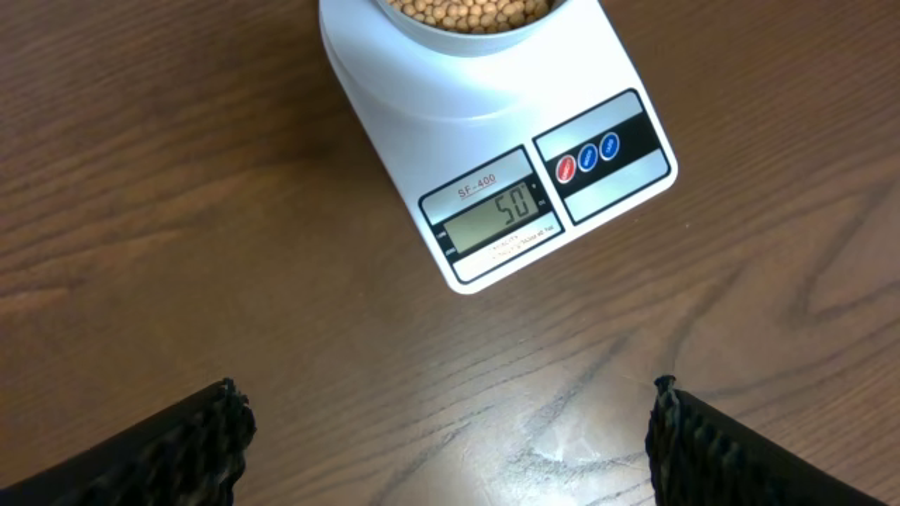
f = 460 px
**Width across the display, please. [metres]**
0.019 metres

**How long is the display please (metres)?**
0.051 metres

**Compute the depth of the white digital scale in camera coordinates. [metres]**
0.254 metres

